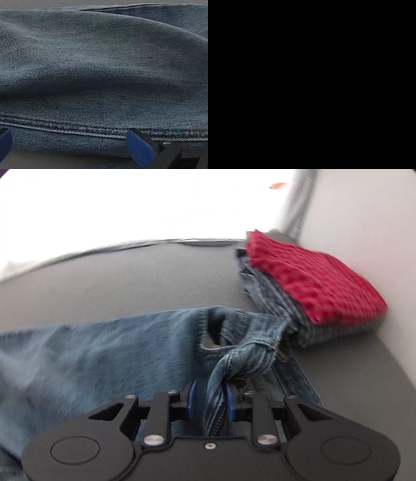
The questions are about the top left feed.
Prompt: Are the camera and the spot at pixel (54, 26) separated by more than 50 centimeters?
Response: No

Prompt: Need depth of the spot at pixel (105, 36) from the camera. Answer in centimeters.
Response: 19.7 centimeters

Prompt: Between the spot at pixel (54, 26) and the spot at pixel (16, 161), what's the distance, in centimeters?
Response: 13.7 centimeters

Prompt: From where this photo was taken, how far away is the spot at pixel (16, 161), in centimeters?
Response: 16.9 centimeters

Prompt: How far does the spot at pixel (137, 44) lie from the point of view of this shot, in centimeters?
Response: 19.6 centimeters

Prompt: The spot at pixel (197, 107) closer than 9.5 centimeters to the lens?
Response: No

